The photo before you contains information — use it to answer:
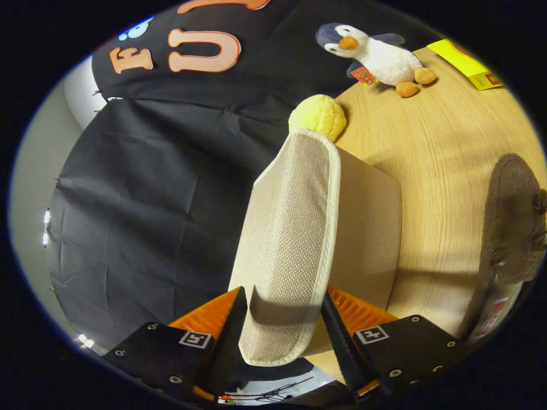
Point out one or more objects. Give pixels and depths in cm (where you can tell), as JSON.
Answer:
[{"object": "counter", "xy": [441, 142]}, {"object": "storage box", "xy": [367, 228], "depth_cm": 17.0}, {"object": "brown suede-looking shoe", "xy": [512, 222]}]

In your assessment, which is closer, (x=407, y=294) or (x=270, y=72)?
(x=407, y=294)

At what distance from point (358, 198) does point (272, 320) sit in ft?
0.479

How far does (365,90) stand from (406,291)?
51.8 centimetres

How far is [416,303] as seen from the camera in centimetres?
13.7

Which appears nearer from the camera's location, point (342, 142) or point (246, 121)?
point (342, 142)

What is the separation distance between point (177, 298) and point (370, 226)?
861 mm

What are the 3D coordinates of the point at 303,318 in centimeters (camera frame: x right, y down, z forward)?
(2.0, 8.9, 10.4)

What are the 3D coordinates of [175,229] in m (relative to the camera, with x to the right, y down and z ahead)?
(-0.441, 0.120, 0.756)

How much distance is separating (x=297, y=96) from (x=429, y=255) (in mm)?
886

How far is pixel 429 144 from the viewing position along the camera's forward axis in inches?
7.21

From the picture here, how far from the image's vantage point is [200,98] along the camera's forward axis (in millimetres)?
814

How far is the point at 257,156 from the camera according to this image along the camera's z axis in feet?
3.160

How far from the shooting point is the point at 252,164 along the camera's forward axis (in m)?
0.956

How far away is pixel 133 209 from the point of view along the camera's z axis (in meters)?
0.709

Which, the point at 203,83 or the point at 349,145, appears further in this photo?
the point at 203,83

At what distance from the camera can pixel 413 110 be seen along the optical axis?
212 millimetres

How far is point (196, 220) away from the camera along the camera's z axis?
0.796m
